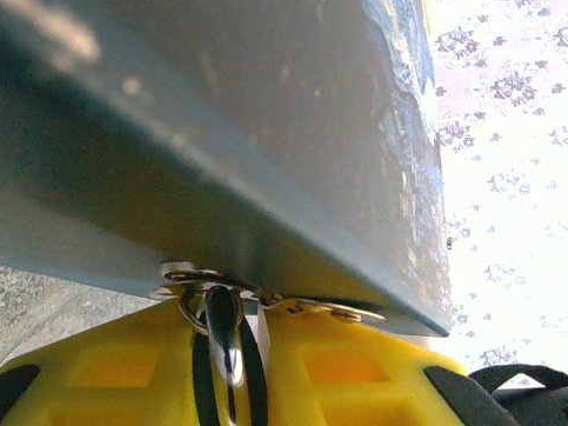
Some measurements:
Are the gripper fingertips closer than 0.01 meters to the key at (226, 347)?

No.

